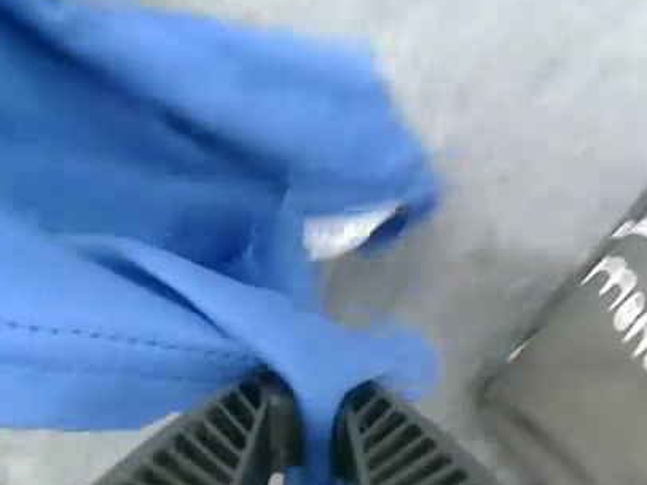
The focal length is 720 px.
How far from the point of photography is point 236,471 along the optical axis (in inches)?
4.01

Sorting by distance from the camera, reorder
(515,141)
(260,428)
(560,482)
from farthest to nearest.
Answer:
(515,141) → (560,482) → (260,428)

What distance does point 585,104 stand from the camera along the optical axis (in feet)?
1.085

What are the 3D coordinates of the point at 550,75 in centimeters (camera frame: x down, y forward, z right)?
(-7.7, 33.0, 10.5)

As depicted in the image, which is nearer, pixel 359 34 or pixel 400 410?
pixel 400 410

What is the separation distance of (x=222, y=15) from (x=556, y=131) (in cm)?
15.6

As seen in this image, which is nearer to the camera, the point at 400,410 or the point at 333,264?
the point at 400,410

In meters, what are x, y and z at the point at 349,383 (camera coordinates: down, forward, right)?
(0.025, 0.126, 0.005)

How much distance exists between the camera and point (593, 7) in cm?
34.1

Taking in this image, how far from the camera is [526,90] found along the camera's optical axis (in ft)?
1.068

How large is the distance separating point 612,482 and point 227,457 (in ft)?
0.718

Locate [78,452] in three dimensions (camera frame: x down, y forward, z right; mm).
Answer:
(75, 262, -88)

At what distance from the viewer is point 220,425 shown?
113 mm

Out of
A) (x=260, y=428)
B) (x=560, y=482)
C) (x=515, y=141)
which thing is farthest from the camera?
(x=515, y=141)

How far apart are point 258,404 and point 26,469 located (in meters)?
0.174

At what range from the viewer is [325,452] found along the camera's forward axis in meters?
0.125

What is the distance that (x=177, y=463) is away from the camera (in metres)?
0.100

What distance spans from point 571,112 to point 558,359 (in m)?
0.120

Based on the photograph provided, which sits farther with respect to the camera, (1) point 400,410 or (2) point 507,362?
(2) point 507,362

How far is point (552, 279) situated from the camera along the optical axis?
311mm

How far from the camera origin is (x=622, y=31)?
0.342m

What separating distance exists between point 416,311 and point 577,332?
2.56 inches

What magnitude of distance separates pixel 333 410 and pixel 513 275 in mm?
202
